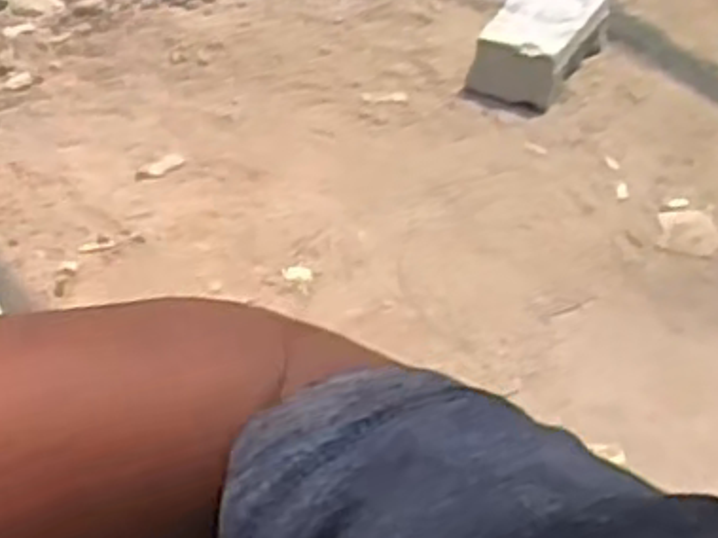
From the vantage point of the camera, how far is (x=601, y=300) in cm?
111.4

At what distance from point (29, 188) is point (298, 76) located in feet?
1.220

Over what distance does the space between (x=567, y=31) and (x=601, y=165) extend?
17.8 centimetres

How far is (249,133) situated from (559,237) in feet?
1.217

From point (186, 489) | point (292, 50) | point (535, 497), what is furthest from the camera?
point (292, 50)

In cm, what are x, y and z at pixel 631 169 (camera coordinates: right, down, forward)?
(30.1, -11.0, 130.7)

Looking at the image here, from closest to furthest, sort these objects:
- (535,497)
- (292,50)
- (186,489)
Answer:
(535,497) < (186,489) < (292,50)

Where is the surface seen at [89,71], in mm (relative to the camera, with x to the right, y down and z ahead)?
(-318, -234, 1370)

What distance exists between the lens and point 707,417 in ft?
3.355

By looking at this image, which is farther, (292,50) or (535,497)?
(292,50)

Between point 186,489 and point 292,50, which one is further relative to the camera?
point 292,50

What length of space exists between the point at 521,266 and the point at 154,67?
0.521 meters

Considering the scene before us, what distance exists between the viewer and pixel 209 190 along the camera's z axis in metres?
1.228

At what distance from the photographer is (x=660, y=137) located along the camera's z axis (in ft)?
4.381

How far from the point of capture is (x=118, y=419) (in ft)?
0.761

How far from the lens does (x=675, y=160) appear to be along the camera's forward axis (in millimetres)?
1318

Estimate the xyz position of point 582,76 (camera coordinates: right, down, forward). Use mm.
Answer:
(269, -232, 1424)

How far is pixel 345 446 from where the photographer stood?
237 mm

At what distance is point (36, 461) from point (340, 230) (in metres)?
0.955

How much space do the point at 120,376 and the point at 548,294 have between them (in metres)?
0.919

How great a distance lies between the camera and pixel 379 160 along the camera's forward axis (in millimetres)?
1274

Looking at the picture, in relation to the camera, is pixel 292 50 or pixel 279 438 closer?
pixel 279 438

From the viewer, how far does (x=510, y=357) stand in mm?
1051
